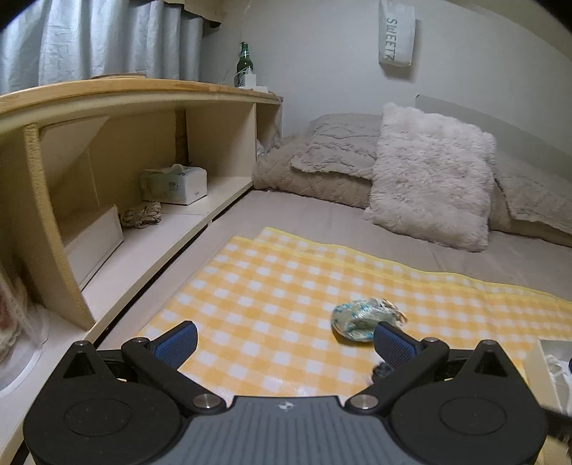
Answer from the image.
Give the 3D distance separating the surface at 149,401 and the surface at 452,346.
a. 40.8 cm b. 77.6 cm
a.
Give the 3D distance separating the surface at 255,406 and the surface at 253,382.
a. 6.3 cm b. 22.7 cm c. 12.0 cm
b.
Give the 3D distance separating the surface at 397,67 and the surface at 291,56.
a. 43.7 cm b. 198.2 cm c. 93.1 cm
a.
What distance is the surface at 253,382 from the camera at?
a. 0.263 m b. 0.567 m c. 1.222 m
a.
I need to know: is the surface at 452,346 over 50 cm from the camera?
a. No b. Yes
a.
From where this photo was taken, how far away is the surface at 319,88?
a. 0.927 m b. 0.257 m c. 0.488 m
a.
